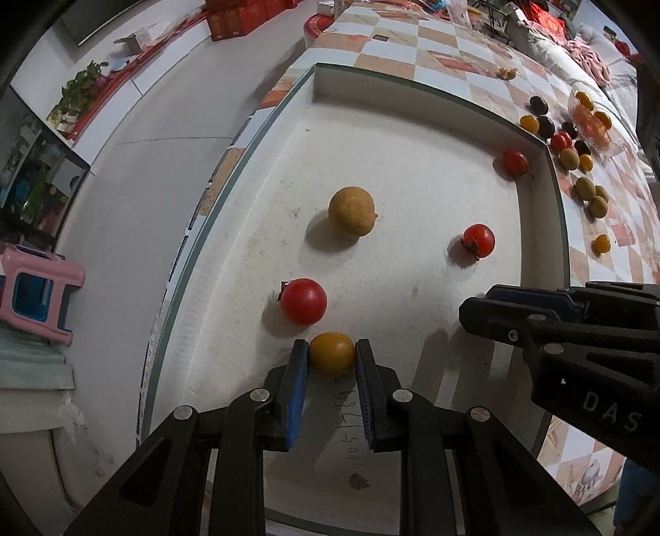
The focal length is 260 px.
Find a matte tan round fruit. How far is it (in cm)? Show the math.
Pixel: (351, 211)
Edge pixels: (329, 204), (376, 216)
Apparent size = sqrt((376 - 329)**2 + (216 - 204)**2) = 49 px
Physical size ~ 2.5 cm
Depth = focal length * physical size / apparent size = 260 * 2.5 / 49 = 13.3 cm
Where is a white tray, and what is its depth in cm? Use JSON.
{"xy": [408, 142], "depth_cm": 16.9}
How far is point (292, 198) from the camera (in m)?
0.156
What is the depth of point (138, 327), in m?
0.722
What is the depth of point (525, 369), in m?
0.124
